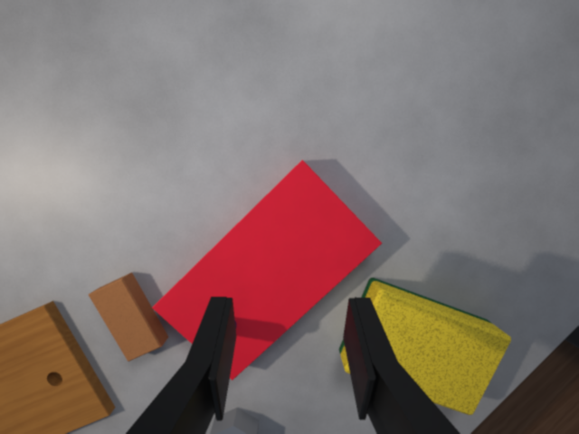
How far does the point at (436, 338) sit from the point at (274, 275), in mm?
approx. 107 mm
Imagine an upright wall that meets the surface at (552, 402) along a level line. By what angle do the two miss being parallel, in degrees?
approx. 0°
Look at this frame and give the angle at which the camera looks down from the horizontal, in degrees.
approx. 82°
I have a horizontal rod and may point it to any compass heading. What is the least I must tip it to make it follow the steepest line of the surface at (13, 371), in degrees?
approx. 0°
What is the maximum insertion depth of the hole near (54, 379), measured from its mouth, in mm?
approx. 6 mm
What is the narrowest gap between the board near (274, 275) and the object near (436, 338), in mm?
approx. 19 mm
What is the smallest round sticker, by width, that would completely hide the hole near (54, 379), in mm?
approx. 11 mm
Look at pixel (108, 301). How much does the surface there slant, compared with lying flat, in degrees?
approx. 0°
